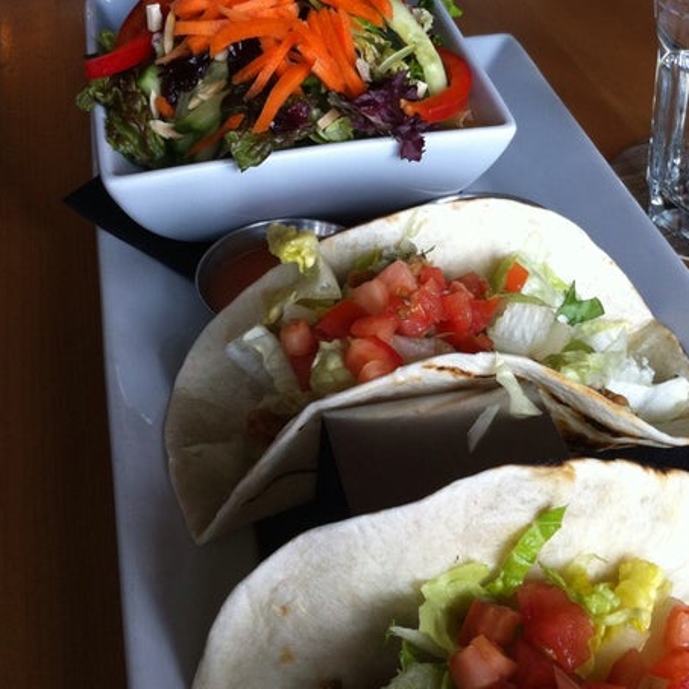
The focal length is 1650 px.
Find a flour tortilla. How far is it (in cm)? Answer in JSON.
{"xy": [457, 248], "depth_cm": 54.0}
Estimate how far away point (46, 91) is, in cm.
67.1
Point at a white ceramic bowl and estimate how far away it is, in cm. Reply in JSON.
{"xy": [308, 166], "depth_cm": 55.4}
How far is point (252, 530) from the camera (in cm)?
48.1
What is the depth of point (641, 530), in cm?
44.5
